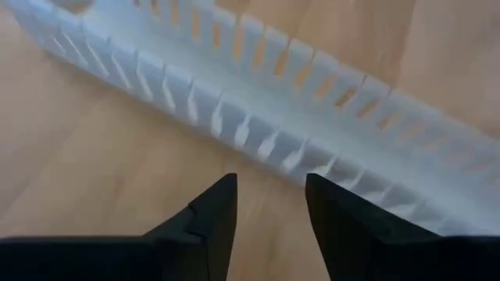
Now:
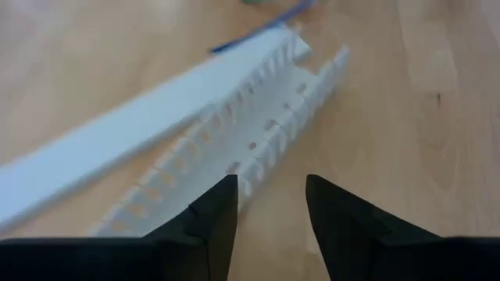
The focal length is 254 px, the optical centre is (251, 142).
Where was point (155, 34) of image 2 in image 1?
out of view
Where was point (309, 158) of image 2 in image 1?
[448, 41]
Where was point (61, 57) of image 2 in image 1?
out of view
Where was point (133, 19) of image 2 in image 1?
out of view
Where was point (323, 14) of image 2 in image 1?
out of view
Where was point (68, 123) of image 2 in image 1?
out of view
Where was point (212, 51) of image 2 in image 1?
out of view
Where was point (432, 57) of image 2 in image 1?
out of view
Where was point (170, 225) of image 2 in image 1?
on the gripper
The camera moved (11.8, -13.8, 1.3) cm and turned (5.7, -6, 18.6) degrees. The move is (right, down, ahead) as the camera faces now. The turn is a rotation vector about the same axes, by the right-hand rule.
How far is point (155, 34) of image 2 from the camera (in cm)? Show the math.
In image 1: out of view, so can't triangulate
Estimated depth ≈ 29.3 cm
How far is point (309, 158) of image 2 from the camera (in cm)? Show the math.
In image 1: (448, 41)
Lens distortion: small
Without the rotation = (448, 41) rotated by (-5.7, 6, -18.6) degrees = (441, -1)
Disparity in y = -1 − 158 = -159 px
Pixels from centre = -1 − 142 = -143 px
Depth = (focal length × move down − pixels from centre × move ahead) / disparity = (254 × (-13.8) − (-143) × 1.3) / (-159) = (-3505.2 − (-185.9)) / (-159) = -3319.3 / (-159) = 20.9 cm
